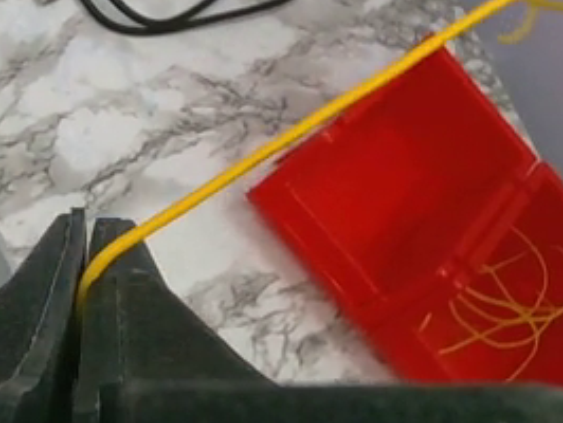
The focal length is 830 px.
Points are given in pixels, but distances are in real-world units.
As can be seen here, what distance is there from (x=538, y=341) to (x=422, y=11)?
11.42 inches

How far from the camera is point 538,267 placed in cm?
67.3

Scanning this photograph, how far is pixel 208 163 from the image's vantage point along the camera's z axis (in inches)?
22.90

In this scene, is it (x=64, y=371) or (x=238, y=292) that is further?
(x=238, y=292)

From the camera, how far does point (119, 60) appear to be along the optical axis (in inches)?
22.40

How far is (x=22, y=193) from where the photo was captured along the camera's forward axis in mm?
503

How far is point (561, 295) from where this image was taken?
0.66m

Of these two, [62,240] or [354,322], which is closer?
[62,240]

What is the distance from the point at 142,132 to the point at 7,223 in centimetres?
11.8

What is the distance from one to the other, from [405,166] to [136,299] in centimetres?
58.2

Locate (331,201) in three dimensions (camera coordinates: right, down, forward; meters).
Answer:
(0.034, -0.008, 0.622)

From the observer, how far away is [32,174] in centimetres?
51.1

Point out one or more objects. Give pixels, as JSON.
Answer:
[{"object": "thin yellow cable", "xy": [337, 104]}]

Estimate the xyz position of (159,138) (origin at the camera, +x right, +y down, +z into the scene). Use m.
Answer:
(-0.084, -0.050, 0.567)

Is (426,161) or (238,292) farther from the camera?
(426,161)

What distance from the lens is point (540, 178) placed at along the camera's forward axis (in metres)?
0.62

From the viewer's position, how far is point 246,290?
1.861ft

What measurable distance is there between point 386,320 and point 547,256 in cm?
16.8
